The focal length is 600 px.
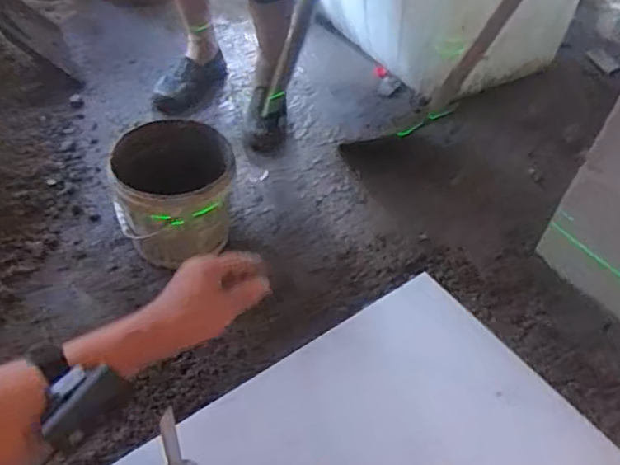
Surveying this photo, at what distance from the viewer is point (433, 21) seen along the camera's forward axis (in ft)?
4.906

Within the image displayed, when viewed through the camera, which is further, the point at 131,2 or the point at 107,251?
the point at 131,2

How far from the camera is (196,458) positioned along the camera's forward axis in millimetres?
884

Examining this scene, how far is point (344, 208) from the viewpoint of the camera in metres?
1.296

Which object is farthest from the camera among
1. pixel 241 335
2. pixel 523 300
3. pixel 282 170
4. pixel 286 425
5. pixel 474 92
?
pixel 474 92

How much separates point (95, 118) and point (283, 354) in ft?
2.423

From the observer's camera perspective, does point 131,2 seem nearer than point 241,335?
No

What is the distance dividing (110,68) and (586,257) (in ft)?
3.727

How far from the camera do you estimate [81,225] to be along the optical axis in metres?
1.174

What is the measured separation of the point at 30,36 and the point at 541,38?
1276 mm

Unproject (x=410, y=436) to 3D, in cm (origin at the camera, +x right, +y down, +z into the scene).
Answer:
(15.4, 31.3, 92.6)

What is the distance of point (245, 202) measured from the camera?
130.9 centimetres

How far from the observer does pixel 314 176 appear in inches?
53.08

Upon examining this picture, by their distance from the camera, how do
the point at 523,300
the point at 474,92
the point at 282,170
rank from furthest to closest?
the point at 474,92 > the point at 282,170 > the point at 523,300

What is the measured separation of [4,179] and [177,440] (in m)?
0.625

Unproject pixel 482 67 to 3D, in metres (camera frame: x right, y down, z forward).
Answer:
(0.448, -0.429, 1.567)

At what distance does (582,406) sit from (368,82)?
3.048ft

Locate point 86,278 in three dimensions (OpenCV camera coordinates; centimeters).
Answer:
(-41.6, 8.5, 112.2)

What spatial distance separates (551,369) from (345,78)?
0.873m

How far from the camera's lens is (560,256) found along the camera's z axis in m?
1.115

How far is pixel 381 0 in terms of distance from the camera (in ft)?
5.073

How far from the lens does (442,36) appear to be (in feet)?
4.898
